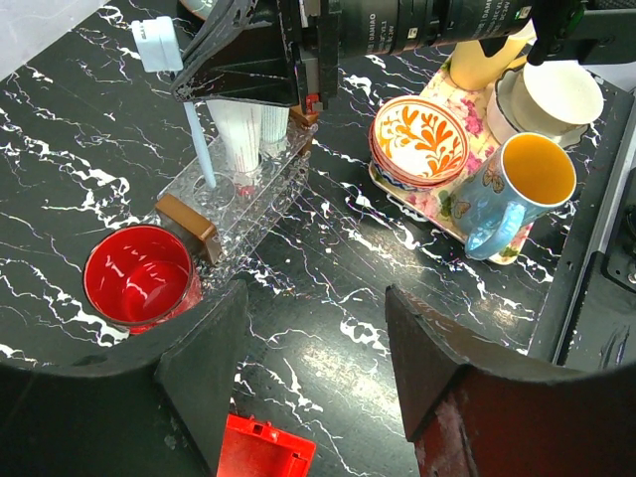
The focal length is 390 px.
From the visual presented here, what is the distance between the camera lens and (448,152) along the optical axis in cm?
46.8

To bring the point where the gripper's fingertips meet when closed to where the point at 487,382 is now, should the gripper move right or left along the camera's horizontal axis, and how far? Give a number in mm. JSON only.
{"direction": "right", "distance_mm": 29}

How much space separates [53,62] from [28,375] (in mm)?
592

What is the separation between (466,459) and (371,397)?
0.351m

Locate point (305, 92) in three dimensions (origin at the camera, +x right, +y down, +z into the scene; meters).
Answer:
(-0.008, -0.086, 0.224)

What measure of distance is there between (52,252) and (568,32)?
471 millimetres

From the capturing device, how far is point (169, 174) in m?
0.455

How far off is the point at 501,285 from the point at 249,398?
0.320 metres

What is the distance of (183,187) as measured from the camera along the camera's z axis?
0.374 meters

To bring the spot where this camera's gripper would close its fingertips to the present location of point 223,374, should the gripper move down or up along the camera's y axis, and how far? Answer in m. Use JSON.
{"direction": "down", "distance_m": 0.021}

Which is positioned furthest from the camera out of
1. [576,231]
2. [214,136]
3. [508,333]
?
[576,231]

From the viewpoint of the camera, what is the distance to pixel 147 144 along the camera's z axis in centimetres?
46.5

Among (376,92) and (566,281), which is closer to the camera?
(566,281)

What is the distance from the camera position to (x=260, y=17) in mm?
190

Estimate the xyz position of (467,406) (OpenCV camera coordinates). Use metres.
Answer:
(0.027, 0.030, 0.070)

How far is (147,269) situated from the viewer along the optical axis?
0.394 meters

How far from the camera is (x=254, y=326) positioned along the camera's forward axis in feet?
1.338

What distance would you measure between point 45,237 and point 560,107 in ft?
2.050

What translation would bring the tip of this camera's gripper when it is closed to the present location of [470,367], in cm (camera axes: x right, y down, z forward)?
(3.0, 0.4, -7.9)

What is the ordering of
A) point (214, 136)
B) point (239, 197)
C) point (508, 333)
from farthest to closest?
point (214, 136) → point (508, 333) → point (239, 197)

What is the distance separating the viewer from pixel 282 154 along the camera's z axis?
40.6 cm

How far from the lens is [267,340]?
40.5 cm

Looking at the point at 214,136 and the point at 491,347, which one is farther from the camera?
the point at 214,136

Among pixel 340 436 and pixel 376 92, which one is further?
pixel 376 92

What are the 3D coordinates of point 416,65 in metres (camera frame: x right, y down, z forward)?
(0.147, -0.266, 0.579)

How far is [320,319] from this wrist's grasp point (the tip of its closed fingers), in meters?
0.280

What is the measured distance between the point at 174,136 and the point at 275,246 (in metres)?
0.189
